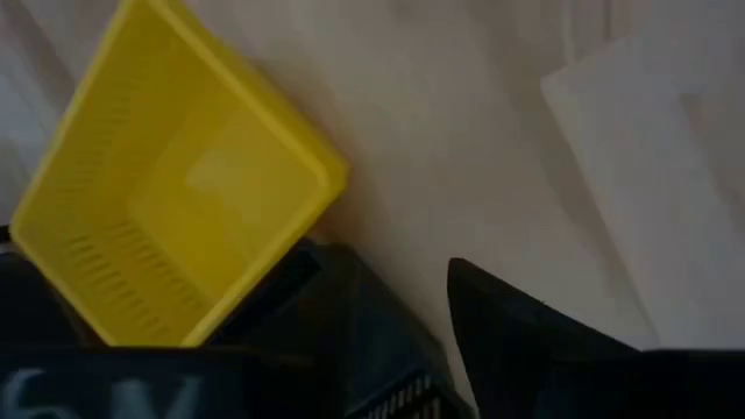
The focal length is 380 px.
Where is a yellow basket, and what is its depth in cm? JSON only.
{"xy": [190, 178], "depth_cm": 23.8}
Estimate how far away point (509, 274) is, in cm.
19.6
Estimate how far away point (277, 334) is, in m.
0.06
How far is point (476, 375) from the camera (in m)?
0.09
